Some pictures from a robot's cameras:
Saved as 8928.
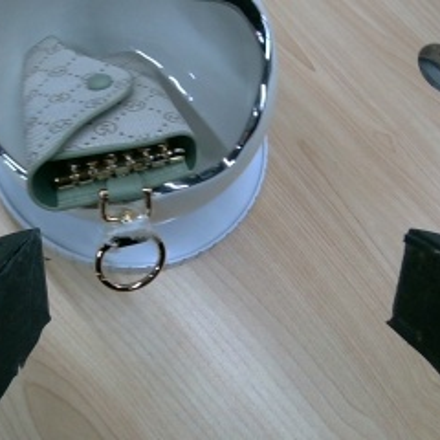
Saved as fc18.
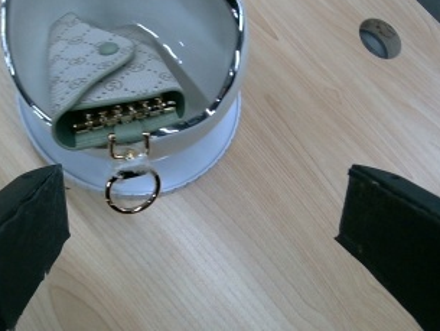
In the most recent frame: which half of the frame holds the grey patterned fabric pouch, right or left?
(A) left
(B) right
(A)
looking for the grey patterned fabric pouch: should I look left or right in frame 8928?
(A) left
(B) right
(A)
